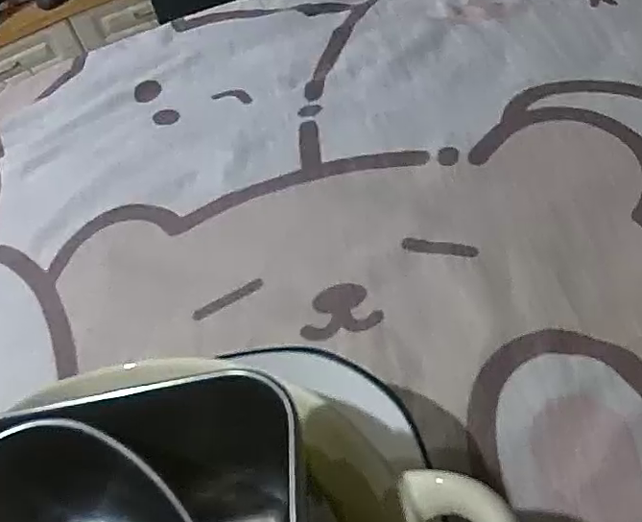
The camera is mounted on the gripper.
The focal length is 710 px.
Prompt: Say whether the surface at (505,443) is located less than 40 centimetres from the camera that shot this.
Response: yes

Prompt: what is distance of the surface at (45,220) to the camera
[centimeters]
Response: 41.7 centimetres

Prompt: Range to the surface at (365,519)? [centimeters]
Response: 18.1 centimetres

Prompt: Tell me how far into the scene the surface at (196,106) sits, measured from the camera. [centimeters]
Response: 45.6 centimetres

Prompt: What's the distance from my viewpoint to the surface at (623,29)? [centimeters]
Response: 42.2 centimetres

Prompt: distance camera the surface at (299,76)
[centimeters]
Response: 45.1 centimetres

